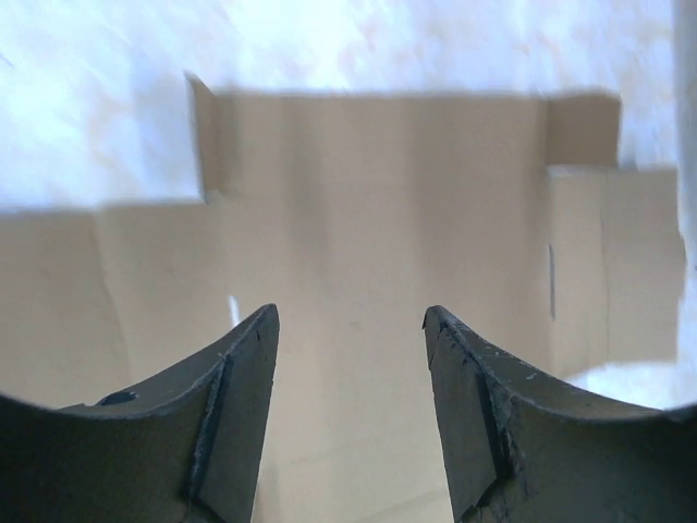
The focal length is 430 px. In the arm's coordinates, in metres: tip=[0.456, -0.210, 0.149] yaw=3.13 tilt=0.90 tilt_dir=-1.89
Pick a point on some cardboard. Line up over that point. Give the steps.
Cardboard: pixel (356, 213)
Where the gripper would land: (287, 286)
Gap right in the image ≈ 0.046 m
Gap up in the image ≈ 0.048 m
Image right, in the arm's axes = (cos(yaw), sin(yaw)) = (cos(3.13), sin(3.13)) = (-1.000, 0.012)
Image up, in the arm's axes = (-sin(yaw), cos(yaw)) = (-0.012, -1.000)
Move = gap right · image right + gap up · image up = 0.046 · (-1.000, 0.012) + 0.048 · (-0.012, -1.000) = (-0.047, -0.047) m
Target = tip + move = (0.456, -0.210) + (-0.047, -0.047) = (0.409, -0.257) m
Length of the move = √((-0.047)² + (-0.047)²) = 0.066 m
Lined up before moving (within 0.02 m)? 0.066 ≥ 0.02, so no
